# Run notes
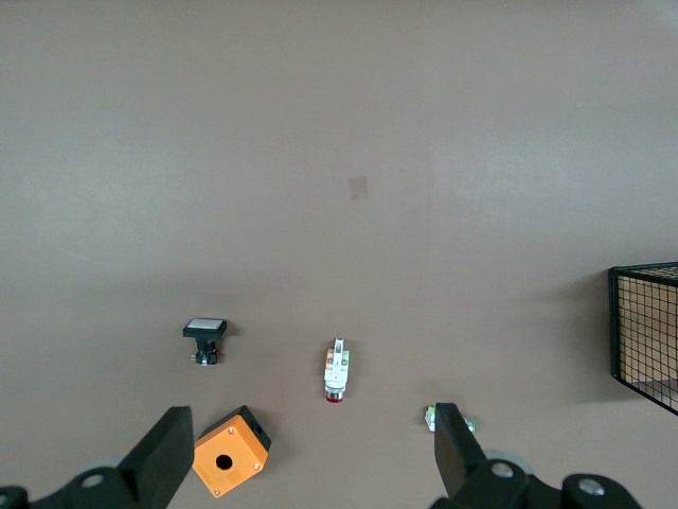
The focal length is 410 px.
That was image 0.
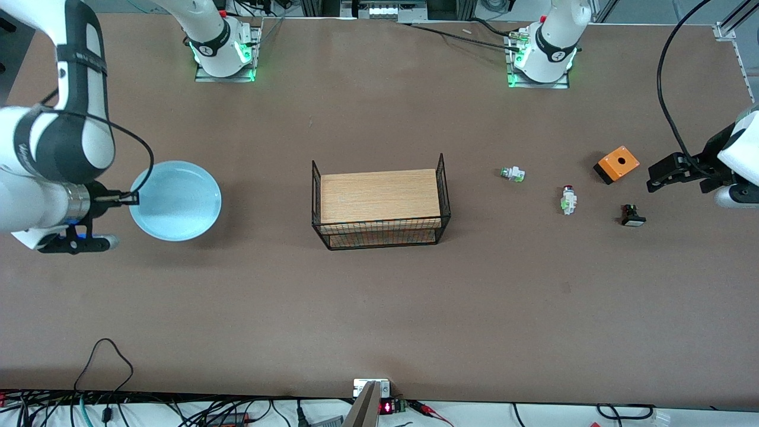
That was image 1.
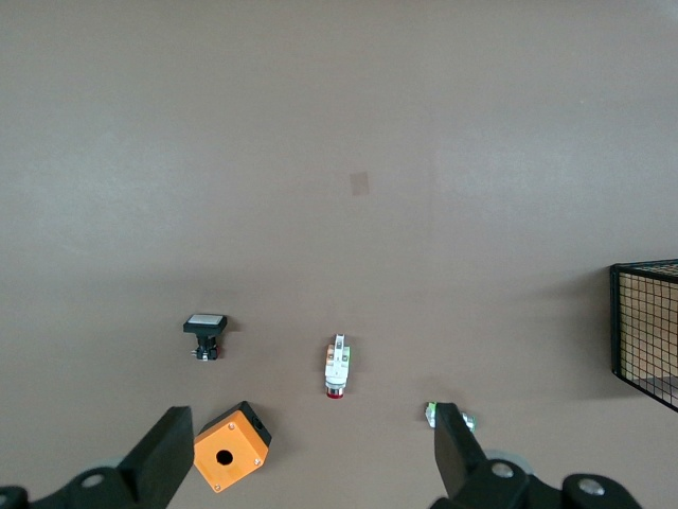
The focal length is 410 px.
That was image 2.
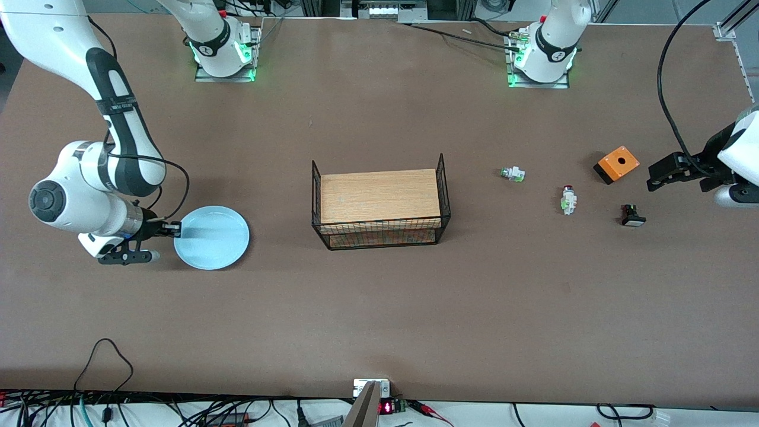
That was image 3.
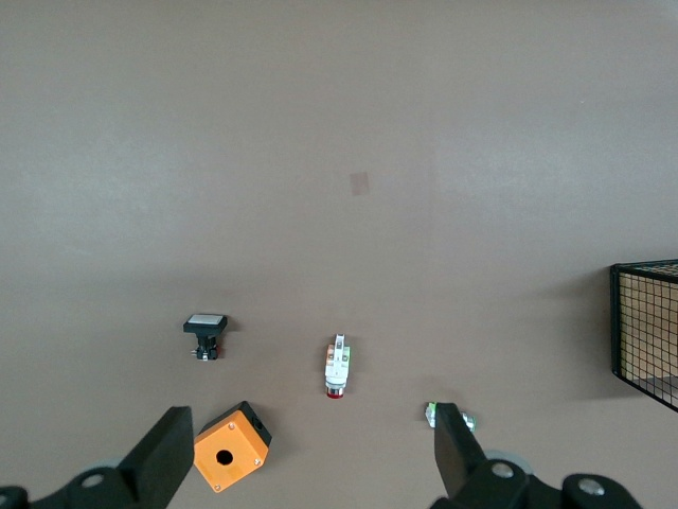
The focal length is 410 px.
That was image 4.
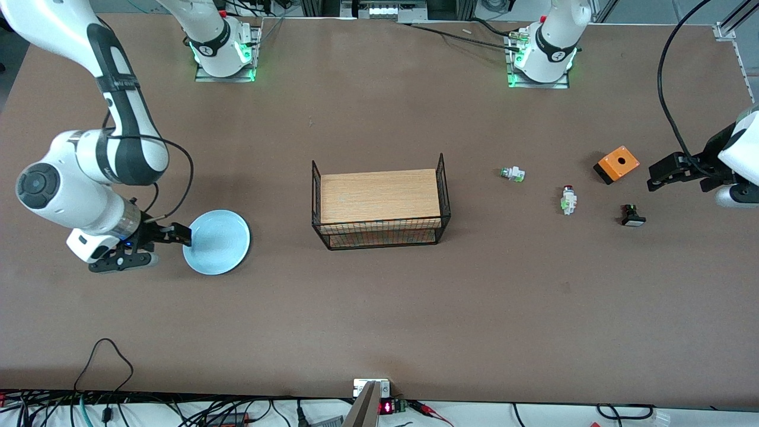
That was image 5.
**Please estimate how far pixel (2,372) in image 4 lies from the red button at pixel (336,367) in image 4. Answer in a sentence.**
Going straight from pixel (2,372) in image 4 to the red button at pixel (336,367) in image 4 covers 48.2 centimetres.

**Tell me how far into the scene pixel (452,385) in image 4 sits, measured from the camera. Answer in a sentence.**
Pixel (452,385) in image 4 is at a depth of 57.8 centimetres.

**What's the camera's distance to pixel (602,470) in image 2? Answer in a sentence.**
Pixel (602,470) in image 2 lies at roughly 58.7 centimetres from the camera.

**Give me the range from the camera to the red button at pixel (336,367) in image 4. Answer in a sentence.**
The z-distance from the camera to the red button at pixel (336,367) in image 4 is 54.2 centimetres.

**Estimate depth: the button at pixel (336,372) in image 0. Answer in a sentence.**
Looking through the camera, the button at pixel (336,372) in image 0 is about 54.2 centimetres away.

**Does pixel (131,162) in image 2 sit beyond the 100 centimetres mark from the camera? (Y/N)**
N

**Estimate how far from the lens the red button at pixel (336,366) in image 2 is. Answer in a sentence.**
The camera sees the red button at pixel (336,366) in image 2 at a depth of 54.1 centimetres.

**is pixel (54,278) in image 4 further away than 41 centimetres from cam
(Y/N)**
Y

